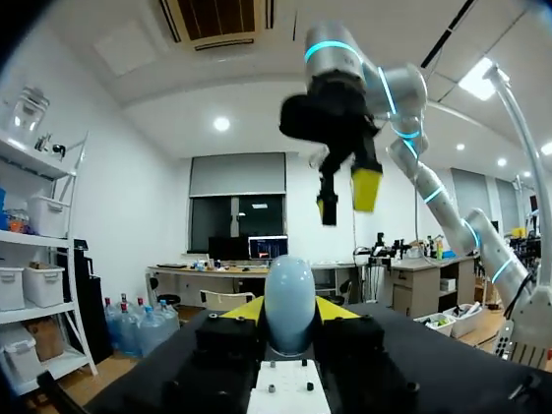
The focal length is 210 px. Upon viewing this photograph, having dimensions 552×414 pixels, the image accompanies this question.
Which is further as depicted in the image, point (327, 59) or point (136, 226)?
point (136, 226)

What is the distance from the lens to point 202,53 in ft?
4.359

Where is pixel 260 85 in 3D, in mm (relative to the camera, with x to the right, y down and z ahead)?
(-164, -1160, 1721)

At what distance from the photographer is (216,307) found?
1379mm

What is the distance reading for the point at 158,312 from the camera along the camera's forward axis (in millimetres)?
1415

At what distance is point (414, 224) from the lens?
287.9cm

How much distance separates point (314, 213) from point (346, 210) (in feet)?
1.672

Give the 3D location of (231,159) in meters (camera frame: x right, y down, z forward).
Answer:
(-0.737, -0.786, 3.332)

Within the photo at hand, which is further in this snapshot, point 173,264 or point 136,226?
point 173,264

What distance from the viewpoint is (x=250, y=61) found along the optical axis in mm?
1496

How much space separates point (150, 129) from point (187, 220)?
5.051 ft

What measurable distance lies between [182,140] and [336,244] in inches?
106.30

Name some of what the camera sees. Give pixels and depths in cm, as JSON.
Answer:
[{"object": "case", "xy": [289, 303], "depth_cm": 8.0}]

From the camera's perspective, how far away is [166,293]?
2.652m

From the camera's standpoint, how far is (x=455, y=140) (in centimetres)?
217.6

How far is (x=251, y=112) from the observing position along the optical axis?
215.6 cm

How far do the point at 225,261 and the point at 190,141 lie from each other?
1.751m

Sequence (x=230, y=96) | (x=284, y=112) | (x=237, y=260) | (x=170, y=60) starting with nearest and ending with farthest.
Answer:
(x=284, y=112) < (x=170, y=60) < (x=230, y=96) < (x=237, y=260)
